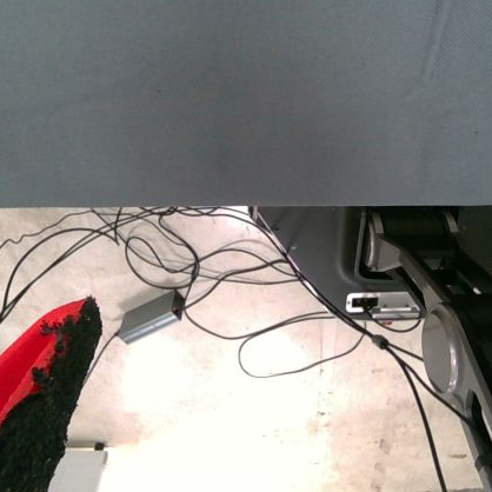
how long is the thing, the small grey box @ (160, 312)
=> Around 23.4 centimeters long.
